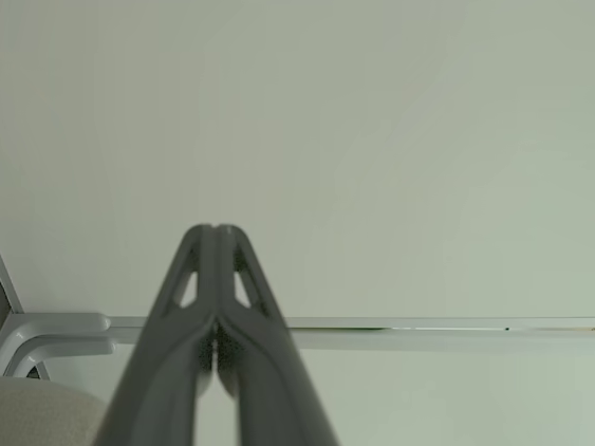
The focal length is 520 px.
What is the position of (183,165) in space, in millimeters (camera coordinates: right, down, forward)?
(-166, -86, 738)

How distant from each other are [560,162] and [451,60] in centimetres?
21.7

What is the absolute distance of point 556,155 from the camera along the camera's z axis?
0.762 m

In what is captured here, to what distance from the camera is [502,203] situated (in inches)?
31.36

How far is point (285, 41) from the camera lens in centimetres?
66.5

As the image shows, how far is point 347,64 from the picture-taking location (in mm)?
685

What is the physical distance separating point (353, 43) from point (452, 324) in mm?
493

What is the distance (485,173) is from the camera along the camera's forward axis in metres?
0.771

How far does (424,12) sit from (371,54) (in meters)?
0.074

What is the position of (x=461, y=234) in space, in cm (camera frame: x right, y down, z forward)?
(23.9, 1.7, 82.0)

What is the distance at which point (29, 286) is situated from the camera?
0.820 m

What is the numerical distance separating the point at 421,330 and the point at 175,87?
0.565m

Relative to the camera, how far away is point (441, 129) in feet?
2.411

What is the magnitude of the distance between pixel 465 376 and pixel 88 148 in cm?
74.8

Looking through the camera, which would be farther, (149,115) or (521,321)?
(521,321)

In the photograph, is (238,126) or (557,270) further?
(557,270)

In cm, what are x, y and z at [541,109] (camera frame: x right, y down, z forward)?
(30.8, -14.5, 72.6)

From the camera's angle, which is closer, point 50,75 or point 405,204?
point 50,75

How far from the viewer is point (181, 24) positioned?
0.645 metres

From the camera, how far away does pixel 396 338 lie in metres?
0.913

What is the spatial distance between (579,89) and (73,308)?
817 mm
